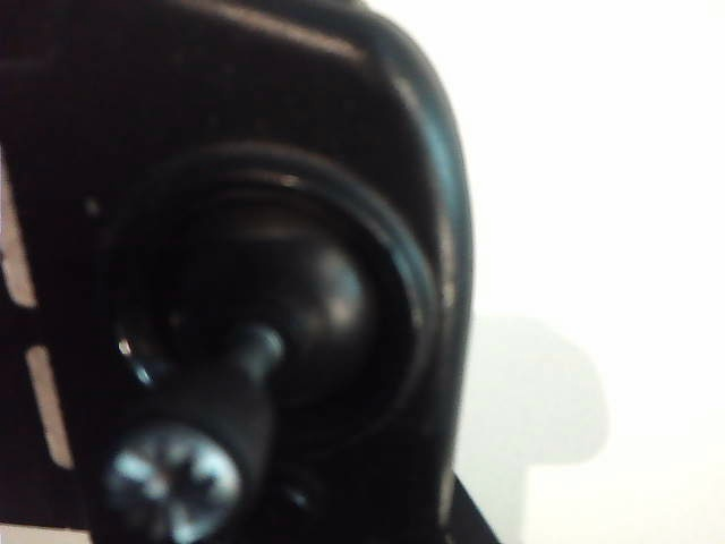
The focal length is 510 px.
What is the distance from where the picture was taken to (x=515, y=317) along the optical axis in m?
0.09

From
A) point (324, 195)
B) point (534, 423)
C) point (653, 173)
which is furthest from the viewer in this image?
point (534, 423)

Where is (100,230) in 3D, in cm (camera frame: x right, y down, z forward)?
(-3.2, -0.5, 6.1)

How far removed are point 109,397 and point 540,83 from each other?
75 millimetres

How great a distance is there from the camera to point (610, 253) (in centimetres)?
8.6

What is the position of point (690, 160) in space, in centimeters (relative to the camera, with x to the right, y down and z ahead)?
(4.9, -1.7, 7.9)

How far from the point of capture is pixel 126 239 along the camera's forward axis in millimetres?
62

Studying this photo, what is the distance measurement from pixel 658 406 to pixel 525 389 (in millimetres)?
25

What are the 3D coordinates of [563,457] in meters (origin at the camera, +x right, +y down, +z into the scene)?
(0.039, 0.038, 0.105)

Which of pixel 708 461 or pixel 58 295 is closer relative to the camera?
pixel 58 295

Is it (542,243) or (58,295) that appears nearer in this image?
(58,295)

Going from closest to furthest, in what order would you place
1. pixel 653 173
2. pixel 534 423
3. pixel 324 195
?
pixel 324 195
pixel 653 173
pixel 534 423

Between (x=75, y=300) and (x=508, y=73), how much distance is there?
2.61 inches

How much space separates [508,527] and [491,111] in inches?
3.52

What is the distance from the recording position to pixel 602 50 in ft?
0.24

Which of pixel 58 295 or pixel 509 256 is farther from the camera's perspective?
pixel 509 256

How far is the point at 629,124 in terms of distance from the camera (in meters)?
0.08

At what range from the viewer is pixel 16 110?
56 millimetres

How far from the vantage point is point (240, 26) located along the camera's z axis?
0.181ft

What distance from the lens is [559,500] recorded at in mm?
110

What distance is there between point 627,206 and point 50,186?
0.265ft

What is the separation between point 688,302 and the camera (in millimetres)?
88
